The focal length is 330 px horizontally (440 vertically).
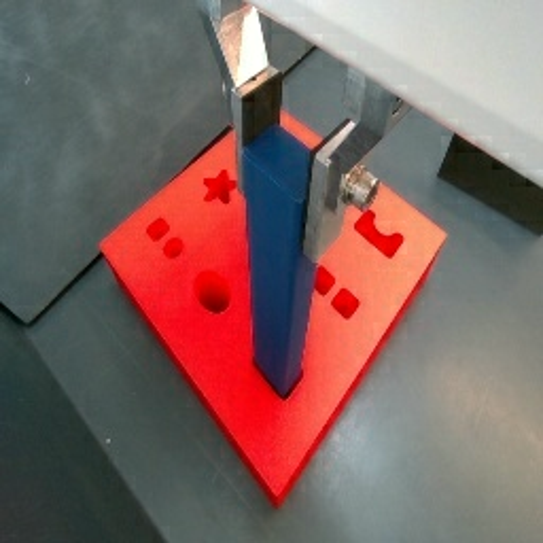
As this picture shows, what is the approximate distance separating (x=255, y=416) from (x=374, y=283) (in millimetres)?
129

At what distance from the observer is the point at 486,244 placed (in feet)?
1.163

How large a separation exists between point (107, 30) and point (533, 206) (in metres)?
0.478

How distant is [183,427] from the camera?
11.03 inches

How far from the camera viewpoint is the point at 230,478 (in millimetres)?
262

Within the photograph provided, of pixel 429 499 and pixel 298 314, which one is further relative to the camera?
pixel 429 499

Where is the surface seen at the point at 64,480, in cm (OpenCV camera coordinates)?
(-12.9, 10.0, 21.2)

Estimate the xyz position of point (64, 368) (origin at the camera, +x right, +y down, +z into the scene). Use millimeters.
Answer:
(-186, 66, 306)

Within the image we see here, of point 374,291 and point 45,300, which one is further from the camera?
point 45,300

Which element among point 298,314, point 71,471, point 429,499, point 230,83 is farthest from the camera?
point 429,499

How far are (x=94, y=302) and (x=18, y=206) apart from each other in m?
0.097

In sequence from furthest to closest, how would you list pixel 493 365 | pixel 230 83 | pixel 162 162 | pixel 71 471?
pixel 162 162 → pixel 493 365 → pixel 71 471 → pixel 230 83

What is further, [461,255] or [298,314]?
[461,255]

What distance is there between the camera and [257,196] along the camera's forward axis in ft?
0.470

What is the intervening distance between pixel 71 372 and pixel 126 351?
0.051 m

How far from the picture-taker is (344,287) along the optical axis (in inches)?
10.91

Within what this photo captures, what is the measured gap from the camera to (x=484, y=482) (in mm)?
255

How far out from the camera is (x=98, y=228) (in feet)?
1.173

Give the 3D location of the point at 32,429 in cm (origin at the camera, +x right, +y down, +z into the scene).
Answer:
(-15.8, 7.9, 22.3)

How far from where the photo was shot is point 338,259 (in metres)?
0.289

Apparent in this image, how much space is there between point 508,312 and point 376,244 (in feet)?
0.457

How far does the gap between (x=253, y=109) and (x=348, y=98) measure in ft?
0.130

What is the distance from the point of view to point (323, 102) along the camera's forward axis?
1.557 feet
